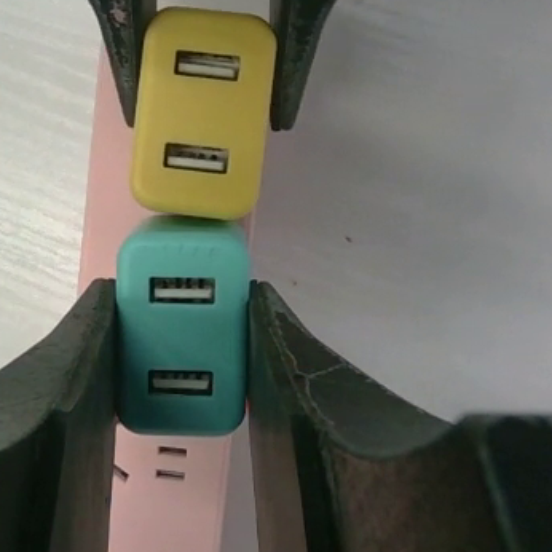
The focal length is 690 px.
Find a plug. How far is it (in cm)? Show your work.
Position in the image: (209, 51)
Opposite edges: (191, 215), (213, 12)
Span in pixels = √((213 - 191)² + (215 - 12)²) = 204 px
True span ≈ 3.9 cm
Distance = focal length · true span / span in pixels = 690 · 3.9 / 204 = 13.2 cm
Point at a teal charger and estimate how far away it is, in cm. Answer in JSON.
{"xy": [185, 252], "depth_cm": 12.9}
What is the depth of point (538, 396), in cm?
20.1
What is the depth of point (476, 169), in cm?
19.9
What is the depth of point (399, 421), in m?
0.07
